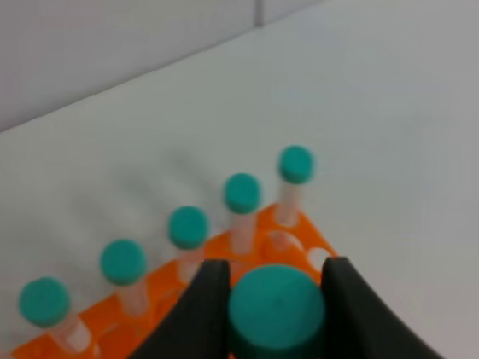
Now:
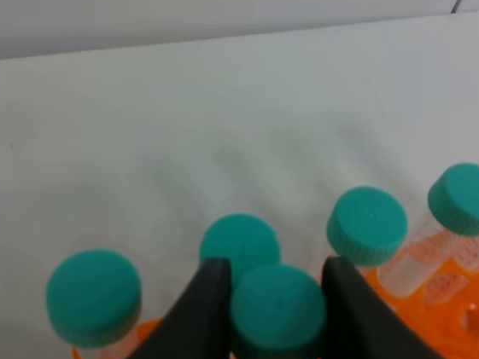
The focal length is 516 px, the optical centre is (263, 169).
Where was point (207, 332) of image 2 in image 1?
on the gripper
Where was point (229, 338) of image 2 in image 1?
on the gripper
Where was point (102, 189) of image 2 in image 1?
[16, 260]
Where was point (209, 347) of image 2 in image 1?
on the gripper
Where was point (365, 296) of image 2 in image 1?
on the gripper
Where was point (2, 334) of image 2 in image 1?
out of view
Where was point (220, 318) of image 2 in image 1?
on the gripper
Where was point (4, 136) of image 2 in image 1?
out of view
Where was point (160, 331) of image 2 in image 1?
on the gripper
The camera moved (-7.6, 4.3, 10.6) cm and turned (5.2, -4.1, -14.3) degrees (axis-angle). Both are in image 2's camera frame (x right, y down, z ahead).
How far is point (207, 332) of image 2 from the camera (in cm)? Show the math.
Match in image 1: it moves with the camera, so can't triangulate
Depth ~ 8.8 cm
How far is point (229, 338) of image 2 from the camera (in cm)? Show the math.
Match in image 1: it moves with the camera, so can't triangulate
Depth ~ 10.8 cm
